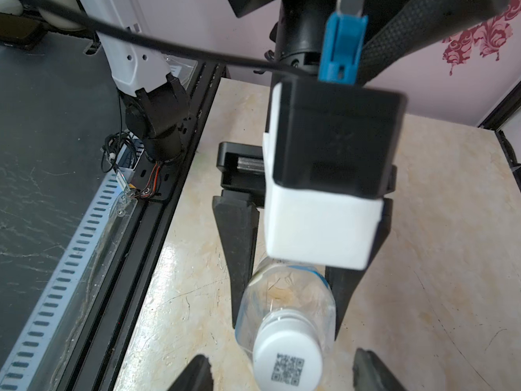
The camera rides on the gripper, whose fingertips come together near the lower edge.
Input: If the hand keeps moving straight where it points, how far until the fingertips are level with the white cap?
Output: 10 millimeters
